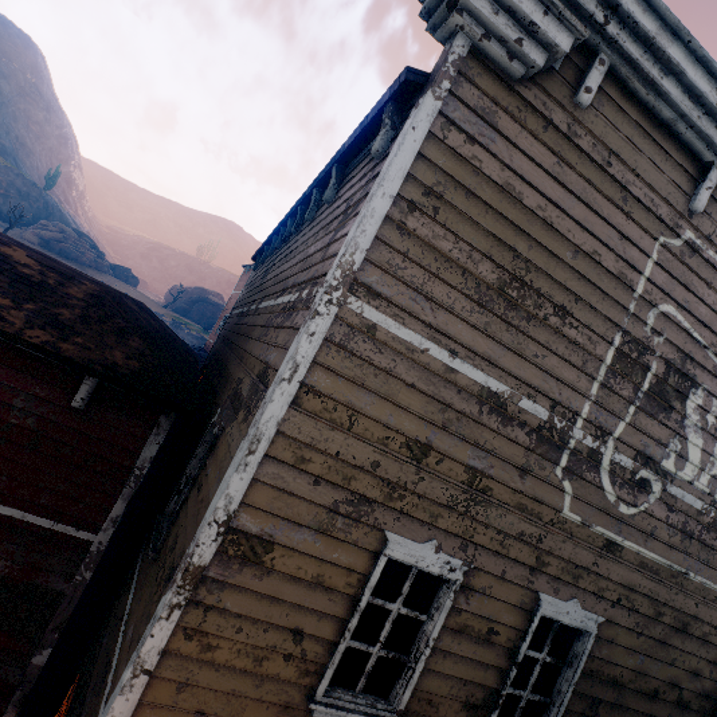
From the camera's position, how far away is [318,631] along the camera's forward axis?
3.83 metres

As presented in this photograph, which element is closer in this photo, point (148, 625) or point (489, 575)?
point (148, 625)

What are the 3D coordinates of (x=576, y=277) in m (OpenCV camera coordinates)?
(2.25, -0.84, 4.54)

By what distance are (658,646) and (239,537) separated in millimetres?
5363

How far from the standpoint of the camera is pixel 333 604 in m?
3.86

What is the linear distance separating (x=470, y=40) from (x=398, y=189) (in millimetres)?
1535

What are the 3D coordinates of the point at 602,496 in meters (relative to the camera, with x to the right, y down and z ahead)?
(2.68, 1.51, 4.90)

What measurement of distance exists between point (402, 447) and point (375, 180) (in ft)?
8.21

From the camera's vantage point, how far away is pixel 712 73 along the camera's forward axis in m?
4.48

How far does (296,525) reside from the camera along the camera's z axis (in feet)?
12.1

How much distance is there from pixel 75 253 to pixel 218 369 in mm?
48696

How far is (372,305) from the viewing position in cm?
376

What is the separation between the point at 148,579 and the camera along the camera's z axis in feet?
15.1

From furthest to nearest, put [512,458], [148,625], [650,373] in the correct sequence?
[650,373] > [512,458] > [148,625]

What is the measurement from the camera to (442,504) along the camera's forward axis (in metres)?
4.17

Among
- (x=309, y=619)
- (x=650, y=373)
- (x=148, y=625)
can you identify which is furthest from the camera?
(x=650, y=373)

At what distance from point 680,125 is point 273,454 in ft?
17.7

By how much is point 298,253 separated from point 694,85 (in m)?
4.82

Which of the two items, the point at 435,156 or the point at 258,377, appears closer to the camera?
the point at 435,156

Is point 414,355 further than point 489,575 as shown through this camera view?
No

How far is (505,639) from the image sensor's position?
15.0 feet

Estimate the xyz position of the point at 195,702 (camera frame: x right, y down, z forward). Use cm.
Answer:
(-134, 282, 350)

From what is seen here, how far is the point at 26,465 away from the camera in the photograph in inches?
212
